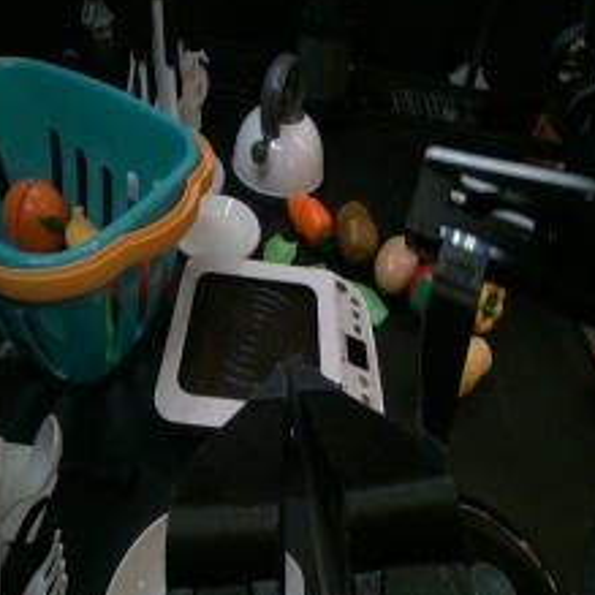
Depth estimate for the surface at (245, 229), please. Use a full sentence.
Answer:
Along the camera's viewing axis, the surface at (245, 229) is 18 in out.
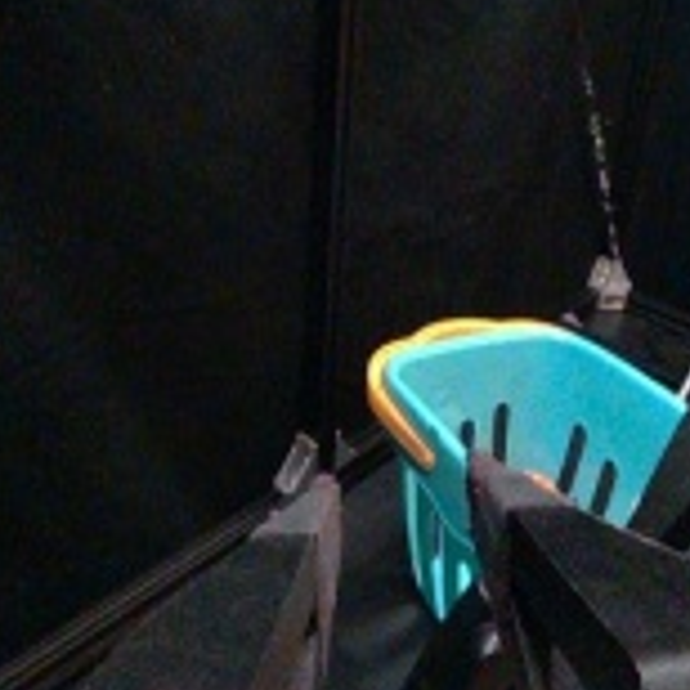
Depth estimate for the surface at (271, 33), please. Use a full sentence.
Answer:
Along the camera's viewing axis, the surface at (271, 33) is 18 in out.
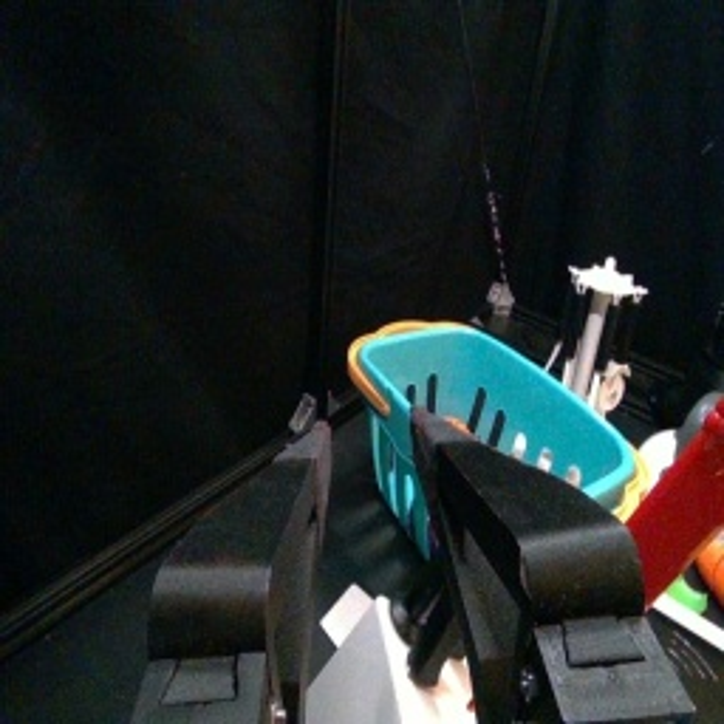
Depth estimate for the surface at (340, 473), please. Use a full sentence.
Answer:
Along the camera's viewing axis, the surface at (340, 473) is 19 in out.
